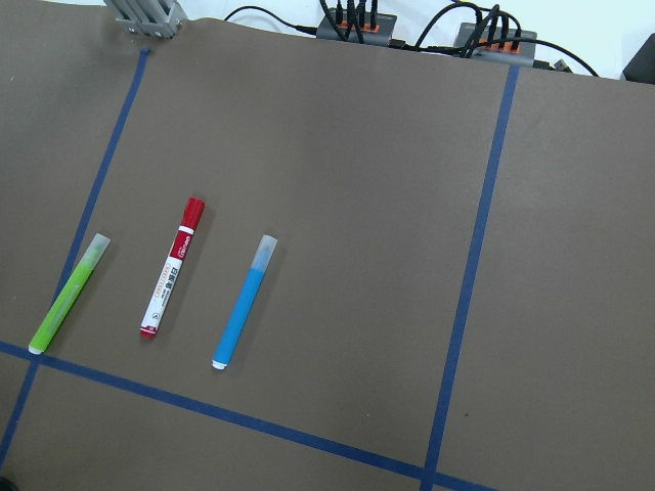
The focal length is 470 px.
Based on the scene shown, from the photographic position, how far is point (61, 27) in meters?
0.570

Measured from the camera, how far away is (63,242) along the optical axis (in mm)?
501

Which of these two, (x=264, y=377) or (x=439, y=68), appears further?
(x=439, y=68)

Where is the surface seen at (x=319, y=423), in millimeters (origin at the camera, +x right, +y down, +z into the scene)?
(-7, 162, 423)

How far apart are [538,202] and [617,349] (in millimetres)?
145

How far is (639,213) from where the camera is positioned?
42.9 cm

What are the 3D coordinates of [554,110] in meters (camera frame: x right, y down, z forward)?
(0.222, -0.130, 0.462)

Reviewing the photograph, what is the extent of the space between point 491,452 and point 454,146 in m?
0.282

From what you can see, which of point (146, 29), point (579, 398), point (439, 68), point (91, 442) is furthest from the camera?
point (146, 29)

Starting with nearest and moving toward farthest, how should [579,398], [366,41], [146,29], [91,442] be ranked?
[579,398], [91,442], [146,29], [366,41]

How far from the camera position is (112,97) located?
1.758ft

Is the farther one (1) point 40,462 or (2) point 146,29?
(2) point 146,29

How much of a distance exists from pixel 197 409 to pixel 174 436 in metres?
0.031

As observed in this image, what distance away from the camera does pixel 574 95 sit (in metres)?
0.463

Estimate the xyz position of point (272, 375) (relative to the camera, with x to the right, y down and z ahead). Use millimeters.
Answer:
(-51, 123, 439)

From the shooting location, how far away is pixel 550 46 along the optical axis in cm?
56.4

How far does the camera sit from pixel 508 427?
40.2 cm

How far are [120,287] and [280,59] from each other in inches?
11.66

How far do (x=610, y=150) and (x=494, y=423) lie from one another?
0.276m

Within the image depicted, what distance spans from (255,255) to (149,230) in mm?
121

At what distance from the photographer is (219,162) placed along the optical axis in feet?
1.636

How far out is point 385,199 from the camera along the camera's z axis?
0.464 metres
